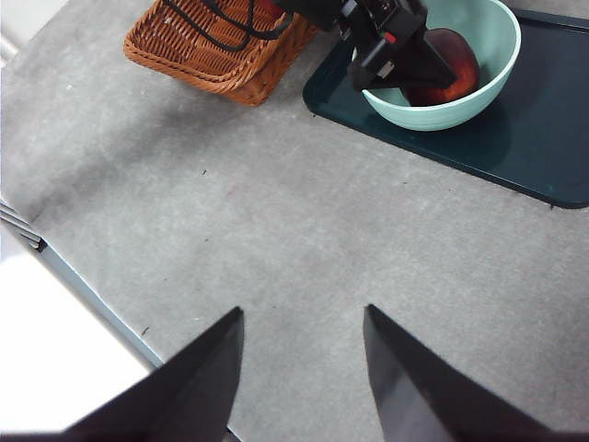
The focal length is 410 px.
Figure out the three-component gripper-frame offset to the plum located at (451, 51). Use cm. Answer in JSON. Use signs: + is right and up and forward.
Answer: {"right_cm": 10.7, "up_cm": 7.7, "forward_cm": 21.8}
